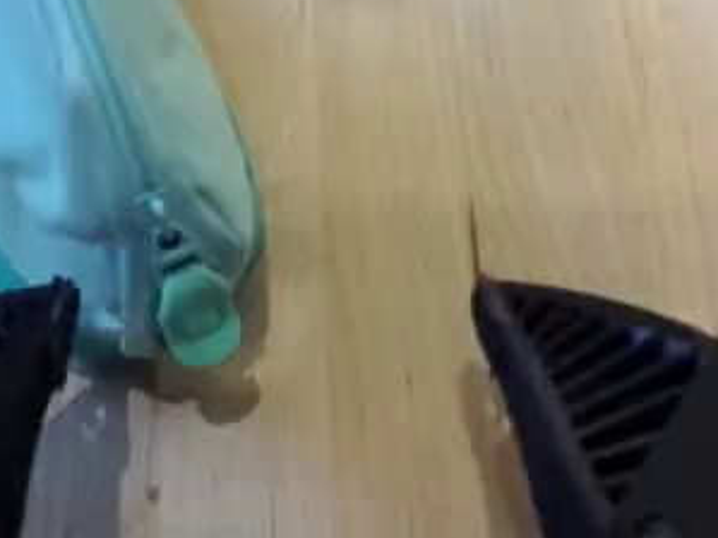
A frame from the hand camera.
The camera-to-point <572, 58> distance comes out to 299 millimetres.
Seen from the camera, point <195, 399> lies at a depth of 244 millimetres.
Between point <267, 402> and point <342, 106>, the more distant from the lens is point <342, 106>.
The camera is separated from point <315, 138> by 281 millimetres.
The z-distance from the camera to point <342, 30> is 298 millimetres.
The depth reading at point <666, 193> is 281 millimetres.
